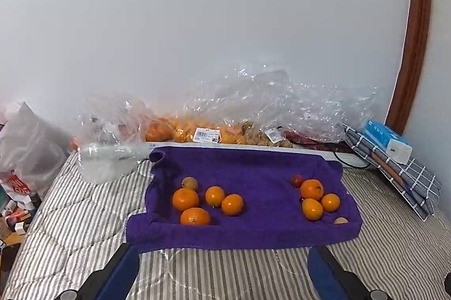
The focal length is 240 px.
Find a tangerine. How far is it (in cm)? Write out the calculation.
Pixel: (195, 216)
Opposite edges: (180, 216), (209, 215)
Span in pixels = sqrt((209 - 180)^2 + (216 - 215)^2) = 29 px
Actual span ≈ 4.0 cm
Depth = focal length * actual span / span in pixels = 240 * 4.0 / 29 = 33.1 cm
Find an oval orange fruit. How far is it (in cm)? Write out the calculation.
Pixel: (184, 198)
Opposite edges: (171, 203), (197, 194)
Span in pixels = sqrt((197 - 171)^2 + (203 - 194)^2) = 28 px
Actual span ≈ 4.2 cm
Depth = focal length * actual span / span in pixels = 240 * 4.2 / 28 = 36.0 cm
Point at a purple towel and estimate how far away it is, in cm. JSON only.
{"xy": [285, 228], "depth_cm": 32.3}
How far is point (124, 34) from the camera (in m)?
0.466
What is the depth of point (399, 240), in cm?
35.8
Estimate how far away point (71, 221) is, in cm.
33.7
